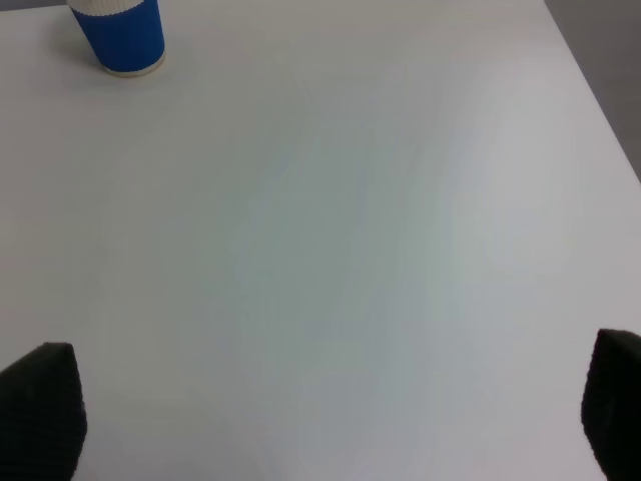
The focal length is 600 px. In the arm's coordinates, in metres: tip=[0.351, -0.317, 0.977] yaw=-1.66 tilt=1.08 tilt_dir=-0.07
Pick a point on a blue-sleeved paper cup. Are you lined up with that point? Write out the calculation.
Blue-sleeved paper cup: pixel (120, 35)
Where the gripper would land if lowered vertically: below the picture
Gap right in the picture ≈ -0.160 m
Gap up in the picture ≈ 0.373 m
Picture right, in the arm's axes = (cos(yaw), sin(yaw)) = (cos(-1.66), sin(-1.66)) = (-0.089, -0.996)
Picture up, in the arm's axes = (-sin(yaw), cos(yaw)) = (0.996, -0.089)
Move = gap right * picture right + gap up * picture up = -0.160 * (-0.089, -0.996) + 0.373 * (0.996, -0.089) = (0.386, 0.126) m
Target = tip + move = (0.351, -0.317) + (0.386, 0.126) = (0.737, -0.191) m
Distance to move = sqrt(0.386^2 + 0.126^2) = 0.406 m
Lined up (within 0.02 m)? 0.406 >= 0.02, so no
